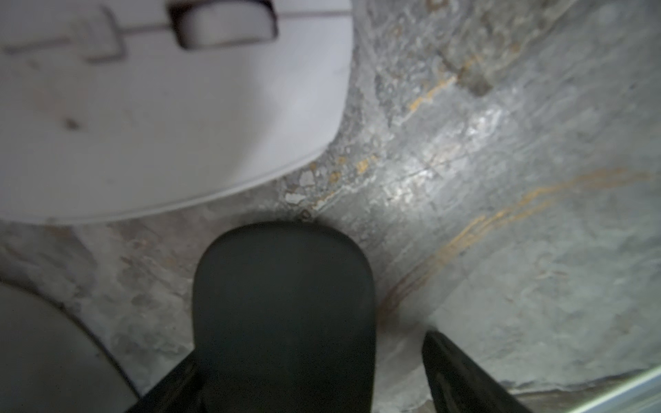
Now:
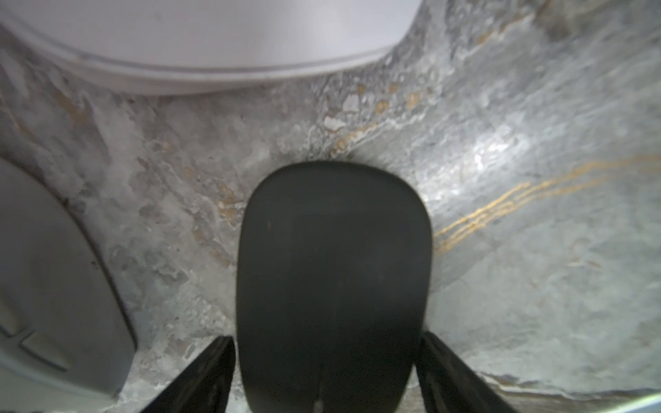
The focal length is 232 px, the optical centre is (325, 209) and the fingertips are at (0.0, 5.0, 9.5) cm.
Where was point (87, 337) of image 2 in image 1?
out of view
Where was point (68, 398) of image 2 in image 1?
out of view
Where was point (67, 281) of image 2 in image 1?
[76, 379]
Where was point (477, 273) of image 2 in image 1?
[455, 299]
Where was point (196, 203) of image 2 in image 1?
[182, 286]
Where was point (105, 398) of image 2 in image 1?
out of view
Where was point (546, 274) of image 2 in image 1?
[519, 289]
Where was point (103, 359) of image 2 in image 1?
out of view
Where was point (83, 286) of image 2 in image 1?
[92, 379]
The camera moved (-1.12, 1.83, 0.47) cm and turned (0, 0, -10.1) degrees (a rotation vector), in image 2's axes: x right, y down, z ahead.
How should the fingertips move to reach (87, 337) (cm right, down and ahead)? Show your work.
Match in image 1: out of view, so can't triangulate
Depth by eye ≈ 8.5 cm
Right of the camera ≈ -8.7 cm
Down from the camera ≈ 4.4 cm
Offset = (right, down, depth) - fingertips = (-8.7, 4.4, 8.5) - (0.0, 5.0, 9.5) = (-8.7, -0.6, -1.0) cm
Would closing now pinch that exact spot? no
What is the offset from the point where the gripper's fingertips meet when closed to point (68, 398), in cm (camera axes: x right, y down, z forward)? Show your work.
Match in image 1: out of view, so can't triangulate
Depth by eye ≈ 8.2 cm
Right of the camera ≈ -9.2 cm
Down from the camera ≈ 6.3 cm
Offset = (right, down, depth) - fingertips = (-9.2, 6.3, 8.2) - (0.0, 5.0, 9.5) = (-9.2, 1.3, -1.3) cm
Would closing now pinch that exact spot? no
